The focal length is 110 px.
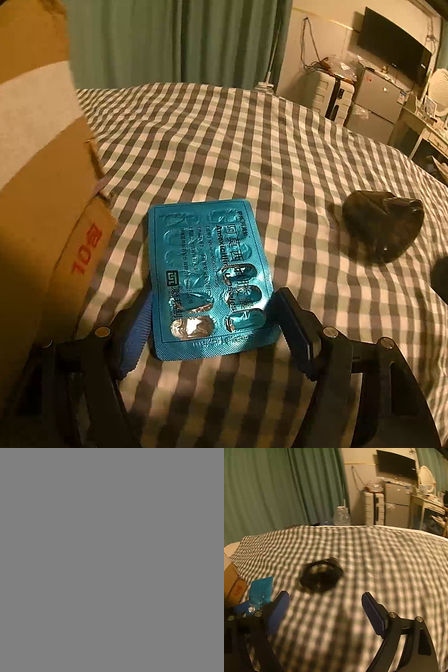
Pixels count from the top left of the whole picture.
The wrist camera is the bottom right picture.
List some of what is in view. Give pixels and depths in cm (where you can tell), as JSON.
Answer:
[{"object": "box", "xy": [229, 585]}, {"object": "pack", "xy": [261, 591], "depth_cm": 17.1}]

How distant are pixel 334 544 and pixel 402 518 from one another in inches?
60.78

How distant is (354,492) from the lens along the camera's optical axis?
149.4 cm

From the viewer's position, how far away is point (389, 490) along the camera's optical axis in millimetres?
1062

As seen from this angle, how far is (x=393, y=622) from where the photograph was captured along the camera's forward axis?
2.40 inches

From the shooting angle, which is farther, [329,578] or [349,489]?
[349,489]

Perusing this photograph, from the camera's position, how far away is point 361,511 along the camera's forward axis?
1671 millimetres

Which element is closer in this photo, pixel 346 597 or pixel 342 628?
pixel 342 628

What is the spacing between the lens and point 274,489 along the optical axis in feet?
3.543

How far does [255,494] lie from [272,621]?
1.317 m

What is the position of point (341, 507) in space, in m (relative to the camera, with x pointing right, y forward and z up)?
(0.084, 1.282, 0.689)

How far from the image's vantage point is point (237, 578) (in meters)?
0.161

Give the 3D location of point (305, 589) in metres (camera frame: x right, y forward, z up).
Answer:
(-0.055, 0.181, -0.053)

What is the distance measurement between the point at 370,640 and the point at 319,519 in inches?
82.01

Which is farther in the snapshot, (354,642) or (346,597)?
(346,597)

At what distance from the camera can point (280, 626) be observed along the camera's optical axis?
0.126 m

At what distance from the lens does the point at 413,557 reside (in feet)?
0.636

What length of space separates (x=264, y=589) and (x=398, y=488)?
1.675 metres
